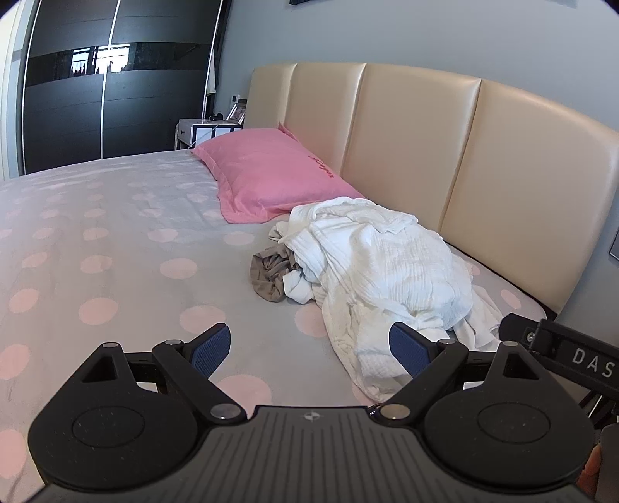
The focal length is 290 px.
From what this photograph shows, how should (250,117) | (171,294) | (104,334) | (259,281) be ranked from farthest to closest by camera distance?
(250,117) → (259,281) → (171,294) → (104,334)

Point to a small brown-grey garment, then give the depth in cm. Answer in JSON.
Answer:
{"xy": [271, 277], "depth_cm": 47.4}

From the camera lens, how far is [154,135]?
1.666 m

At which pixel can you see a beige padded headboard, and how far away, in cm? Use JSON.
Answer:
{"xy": [426, 147], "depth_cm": 76.2}

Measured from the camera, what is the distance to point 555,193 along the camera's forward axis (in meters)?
0.514

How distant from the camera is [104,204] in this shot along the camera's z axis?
0.638 meters

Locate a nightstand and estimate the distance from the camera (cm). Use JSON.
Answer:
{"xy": [201, 132], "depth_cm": 138.6}

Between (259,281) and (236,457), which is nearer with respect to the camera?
(236,457)

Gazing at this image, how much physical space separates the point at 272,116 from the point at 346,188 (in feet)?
2.347

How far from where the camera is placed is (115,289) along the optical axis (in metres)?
0.388

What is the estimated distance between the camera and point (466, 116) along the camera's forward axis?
64.5 cm

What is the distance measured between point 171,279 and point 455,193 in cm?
72.9

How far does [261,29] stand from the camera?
1.305 m

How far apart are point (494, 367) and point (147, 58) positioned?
2.231m

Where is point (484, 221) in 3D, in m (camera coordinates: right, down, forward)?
(0.453, -0.110, 0.688)

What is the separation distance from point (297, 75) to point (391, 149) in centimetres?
60.8

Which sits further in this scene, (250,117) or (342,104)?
(250,117)

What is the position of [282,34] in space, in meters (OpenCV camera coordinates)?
(-0.184, -1.227, 1.200)

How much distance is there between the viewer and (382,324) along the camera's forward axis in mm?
343

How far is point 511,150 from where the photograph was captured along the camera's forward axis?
22.77 inches

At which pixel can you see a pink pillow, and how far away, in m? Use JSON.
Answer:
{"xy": [271, 174], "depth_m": 0.770}
